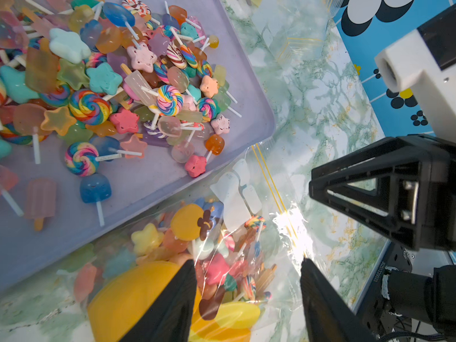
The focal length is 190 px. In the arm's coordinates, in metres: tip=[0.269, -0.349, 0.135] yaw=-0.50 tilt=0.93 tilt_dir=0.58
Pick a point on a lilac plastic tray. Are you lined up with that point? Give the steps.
Lilac plastic tray: at (153, 181)
Where the gripper would land, going straight down: (195, 253)
Offset right in the image ≈ -0.034 m
Offset up in the image ≈ 0.061 m
Image right, in the arm's axes = (cos(yaw), sin(yaw)) = (cos(-0.50), sin(-0.50)) = (0.878, -0.479)
Image up, in the arm's axes = (-sin(yaw), cos(yaw)) = (0.479, 0.878)
Move = offset right · image right + offset up · image up = -0.034 · (0.878, -0.479) + 0.061 · (0.479, 0.878) = (-0.001, 0.070) m
Target = tip + move = (0.269, -0.349) + (-0.001, 0.070) = (0.268, -0.279) m
Length of the move = √((-0.001)² + 0.070²) = 0.070 m
Lined up (within 0.02 m)? 0.070 ≥ 0.02, so no
